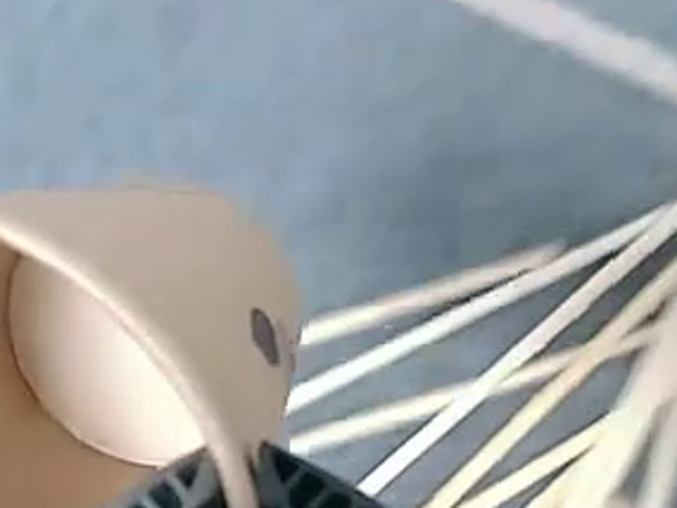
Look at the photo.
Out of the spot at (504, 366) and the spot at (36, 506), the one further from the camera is the spot at (504, 366).
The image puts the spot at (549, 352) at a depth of 31 centimeters.
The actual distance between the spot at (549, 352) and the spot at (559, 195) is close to 5 centimeters.
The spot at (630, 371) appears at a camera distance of 31 centimeters.
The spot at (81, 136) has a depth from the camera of 35 centimeters.
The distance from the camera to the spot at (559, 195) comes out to 32 centimeters.
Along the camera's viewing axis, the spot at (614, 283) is 31 centimeters out.
